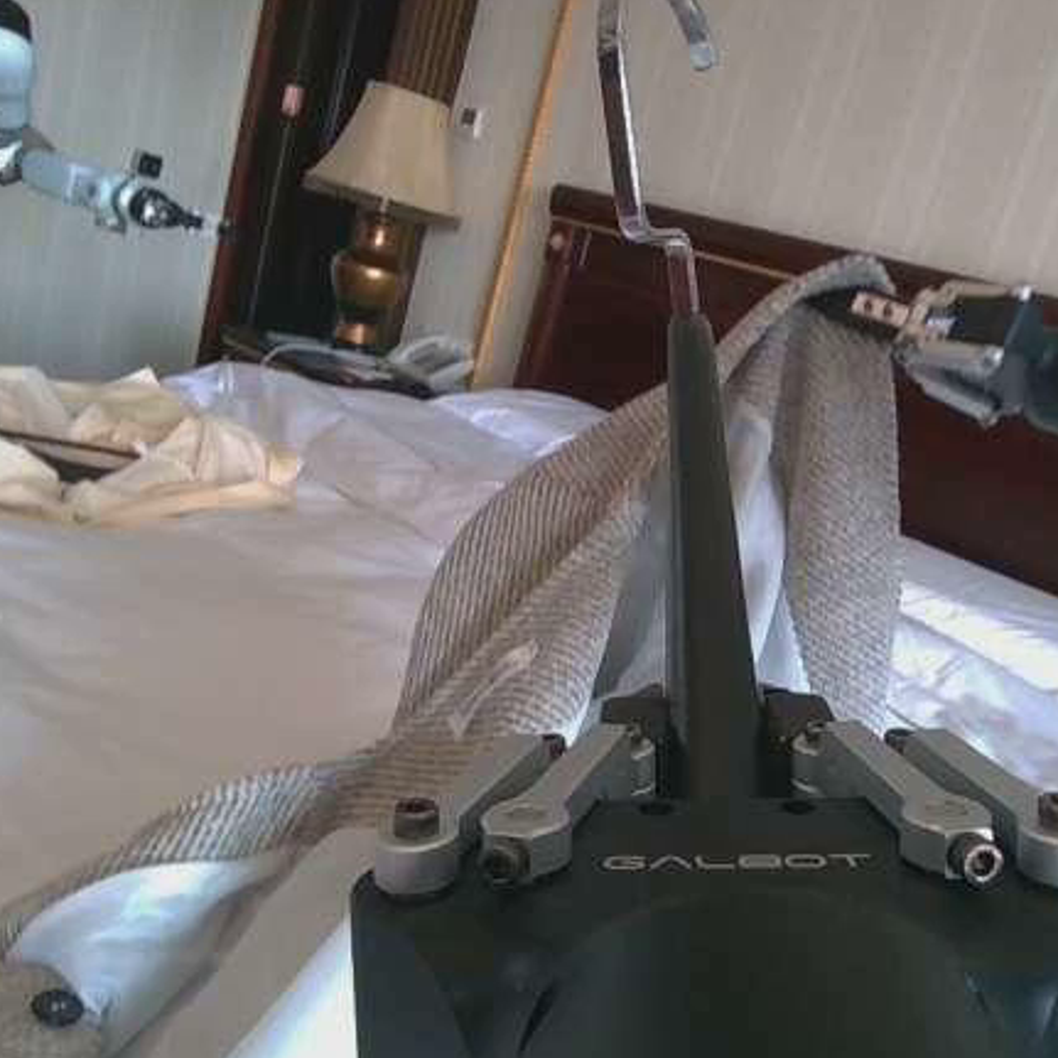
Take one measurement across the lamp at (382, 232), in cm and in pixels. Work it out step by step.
Physical size ≈ 62.7 cm
Edge pixels: (372, 82), (388, 314)
Size in the image = √((388 − 372)² + (314 − 82)²) = 233 px
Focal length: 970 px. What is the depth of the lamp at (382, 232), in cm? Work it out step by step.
Depth = focal length × physical size / size in the image = 970 × 62.7 / 233 = 261.0 cm
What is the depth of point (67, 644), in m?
0.789
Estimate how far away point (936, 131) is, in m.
2.011
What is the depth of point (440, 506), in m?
1.346
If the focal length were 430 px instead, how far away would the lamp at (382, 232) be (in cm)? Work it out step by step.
Depth = focal length × physical size / size in the image = 430 × 62.7 / 233 = 115.7 cm
